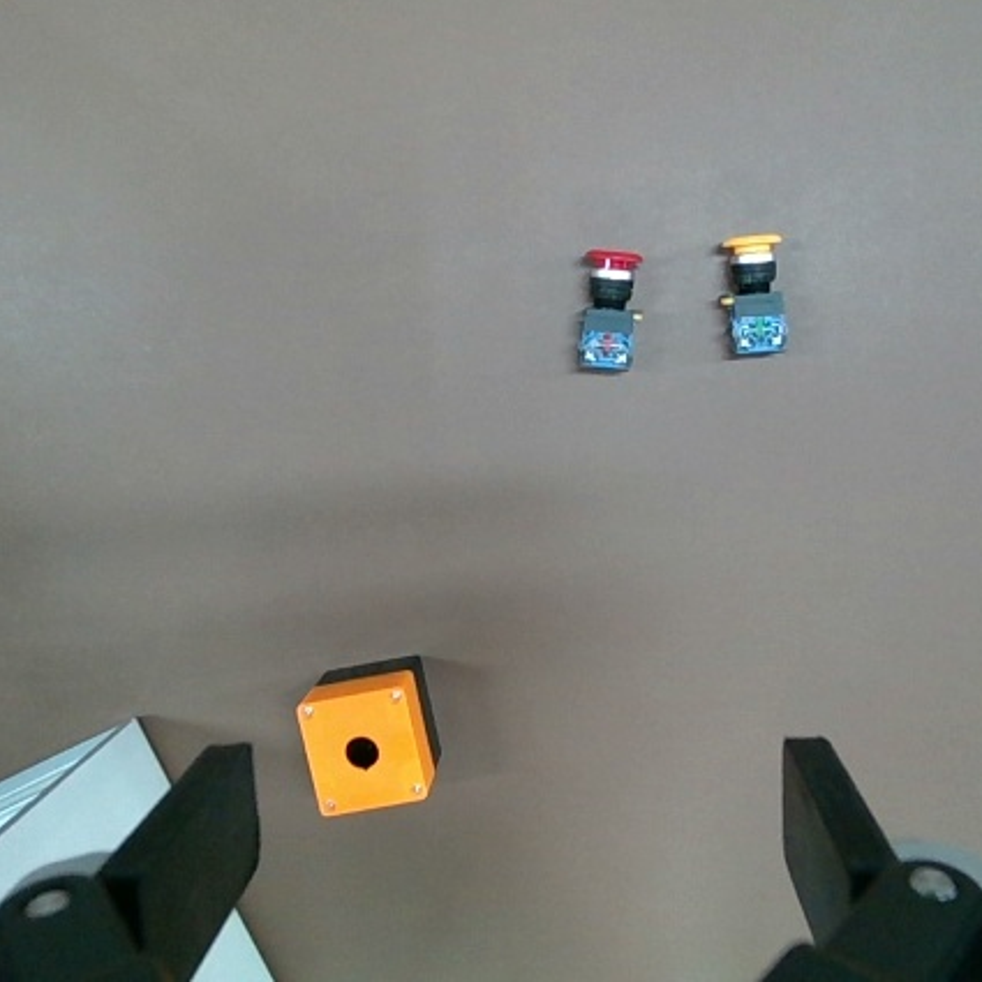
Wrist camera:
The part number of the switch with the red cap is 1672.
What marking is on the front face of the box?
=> It has a dark round hole in the middle and a small screw near each corner.
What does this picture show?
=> Between the black jaws of a gripper, a plain grey-brown surface holds an orange and black box with a round hole, two push-button switches with red and yellow caps, and part of a pale object at the lower left.
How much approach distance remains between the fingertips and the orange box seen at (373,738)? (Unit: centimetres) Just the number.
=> 39.1
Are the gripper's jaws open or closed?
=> Wide open
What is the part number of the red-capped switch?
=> The red-capped switch has part number 1672.
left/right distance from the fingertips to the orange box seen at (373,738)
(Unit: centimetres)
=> left 11.7
